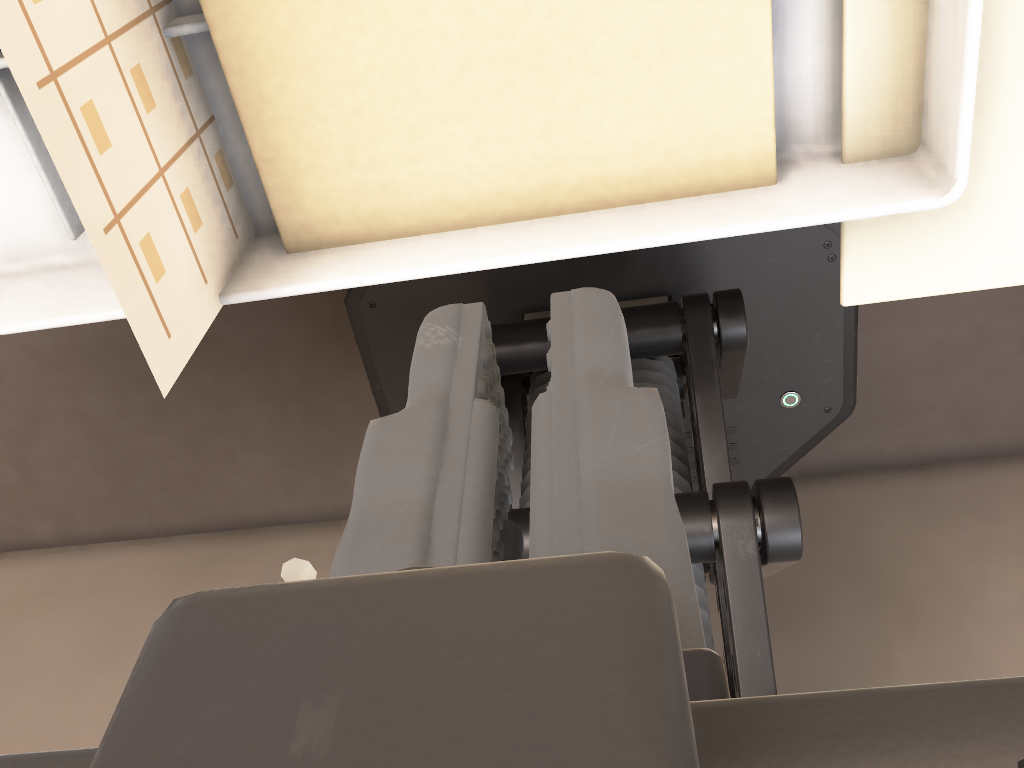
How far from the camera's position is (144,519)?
153.6 cm

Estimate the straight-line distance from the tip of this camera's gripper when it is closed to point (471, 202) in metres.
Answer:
0.234

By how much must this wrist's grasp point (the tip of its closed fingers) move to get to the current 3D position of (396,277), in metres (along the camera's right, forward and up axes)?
(-0.047, 0.209, 0.038)

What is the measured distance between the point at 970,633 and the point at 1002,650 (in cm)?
3.8

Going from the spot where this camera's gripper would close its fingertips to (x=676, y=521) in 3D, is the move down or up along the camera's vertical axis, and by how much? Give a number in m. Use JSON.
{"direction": "down", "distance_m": 0.017}

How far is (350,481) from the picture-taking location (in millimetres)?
1462

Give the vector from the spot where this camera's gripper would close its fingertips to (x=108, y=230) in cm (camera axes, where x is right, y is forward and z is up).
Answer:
(-13.2, 14.8, 4.6)

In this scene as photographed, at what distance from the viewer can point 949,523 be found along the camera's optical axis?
50.09 inches

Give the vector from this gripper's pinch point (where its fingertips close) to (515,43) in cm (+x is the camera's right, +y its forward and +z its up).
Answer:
(-0.2, 18.6, 12.0)

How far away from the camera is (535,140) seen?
364 mm

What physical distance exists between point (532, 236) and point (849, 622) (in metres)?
0.961

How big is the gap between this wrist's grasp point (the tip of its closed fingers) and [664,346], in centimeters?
62.9

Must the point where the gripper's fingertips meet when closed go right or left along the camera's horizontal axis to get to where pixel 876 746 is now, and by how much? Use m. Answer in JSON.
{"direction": "right", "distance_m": 0.022}

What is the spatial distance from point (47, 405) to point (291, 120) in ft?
3.993

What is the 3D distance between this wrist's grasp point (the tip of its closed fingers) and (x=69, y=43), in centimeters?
22.2

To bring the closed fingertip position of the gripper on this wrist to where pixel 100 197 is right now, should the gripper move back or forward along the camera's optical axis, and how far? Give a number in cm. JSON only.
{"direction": "forward", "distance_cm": 14.5}

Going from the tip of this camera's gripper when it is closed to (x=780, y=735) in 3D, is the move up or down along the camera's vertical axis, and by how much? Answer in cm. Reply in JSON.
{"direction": "down", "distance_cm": 2.8}

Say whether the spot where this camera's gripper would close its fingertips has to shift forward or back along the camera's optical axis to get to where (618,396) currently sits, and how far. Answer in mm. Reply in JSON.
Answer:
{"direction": "back", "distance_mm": 36}

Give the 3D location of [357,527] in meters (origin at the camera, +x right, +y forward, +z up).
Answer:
(-0.018, 0.110, -0.016)

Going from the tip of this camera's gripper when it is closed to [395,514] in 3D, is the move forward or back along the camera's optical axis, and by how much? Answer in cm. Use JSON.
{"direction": "back", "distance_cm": 4.8}
